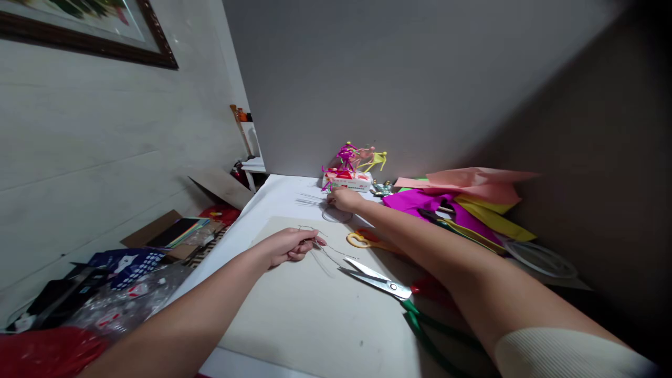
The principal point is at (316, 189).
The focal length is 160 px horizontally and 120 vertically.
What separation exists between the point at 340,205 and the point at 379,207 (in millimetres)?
101

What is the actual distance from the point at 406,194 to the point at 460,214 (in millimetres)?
143

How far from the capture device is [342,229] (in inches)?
15.56

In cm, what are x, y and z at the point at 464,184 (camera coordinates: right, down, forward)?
(38.9, -1.7, 42.9)

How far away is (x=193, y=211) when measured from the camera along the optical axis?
53.47 inches

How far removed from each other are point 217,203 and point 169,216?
1.252ft

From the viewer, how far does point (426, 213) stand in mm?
443

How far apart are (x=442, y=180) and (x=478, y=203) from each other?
113mm

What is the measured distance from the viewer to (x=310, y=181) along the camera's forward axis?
2.135 ft

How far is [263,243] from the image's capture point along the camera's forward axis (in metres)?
0.27

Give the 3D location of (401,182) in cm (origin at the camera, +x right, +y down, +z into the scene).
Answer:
(29.6, -3.2, 56.5)

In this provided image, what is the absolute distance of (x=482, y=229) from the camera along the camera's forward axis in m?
0.40

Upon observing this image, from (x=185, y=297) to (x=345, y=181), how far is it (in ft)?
1.60

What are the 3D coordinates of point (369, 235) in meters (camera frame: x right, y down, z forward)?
(0.118, 0.137, 0.361)

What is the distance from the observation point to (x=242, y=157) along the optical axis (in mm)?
1971

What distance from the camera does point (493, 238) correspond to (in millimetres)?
375

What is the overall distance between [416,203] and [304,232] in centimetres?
36.1

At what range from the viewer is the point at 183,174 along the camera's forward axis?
1.26m
